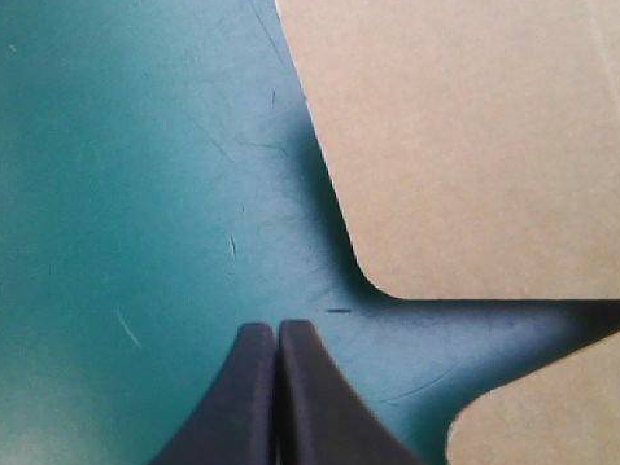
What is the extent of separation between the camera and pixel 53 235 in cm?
26.6

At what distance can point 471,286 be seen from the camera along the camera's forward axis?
0.199 m

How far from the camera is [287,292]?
0.264 meters

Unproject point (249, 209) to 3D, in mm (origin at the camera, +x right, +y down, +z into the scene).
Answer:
(-26, -10, 271)

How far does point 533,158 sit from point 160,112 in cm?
16.3

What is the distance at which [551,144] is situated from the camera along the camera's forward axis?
7.13 inches

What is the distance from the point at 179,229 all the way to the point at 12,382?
89mm

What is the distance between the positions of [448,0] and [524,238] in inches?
2.83

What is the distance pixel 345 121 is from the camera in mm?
205

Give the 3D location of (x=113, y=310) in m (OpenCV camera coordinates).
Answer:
(-0.080, 0.032, 0.260)

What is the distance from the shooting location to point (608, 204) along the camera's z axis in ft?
0.589

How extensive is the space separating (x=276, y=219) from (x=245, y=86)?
6.3 centimetres

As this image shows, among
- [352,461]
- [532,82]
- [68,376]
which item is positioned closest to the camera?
[352,461]

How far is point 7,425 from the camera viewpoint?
9.82 inches

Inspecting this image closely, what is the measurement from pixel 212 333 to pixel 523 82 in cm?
15.1

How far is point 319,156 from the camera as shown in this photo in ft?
0.908

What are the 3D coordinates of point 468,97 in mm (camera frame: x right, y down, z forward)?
(46, -39, 187)

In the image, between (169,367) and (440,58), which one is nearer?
(440,58)

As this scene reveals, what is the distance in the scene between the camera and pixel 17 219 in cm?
26.6

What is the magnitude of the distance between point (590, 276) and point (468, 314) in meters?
0.083

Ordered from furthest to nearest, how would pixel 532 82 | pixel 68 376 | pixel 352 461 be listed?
pixel 68 376, pixel 532 82, pixel 352 461

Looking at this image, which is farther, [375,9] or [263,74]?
[263,74]

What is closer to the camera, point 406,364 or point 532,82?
point 532,82
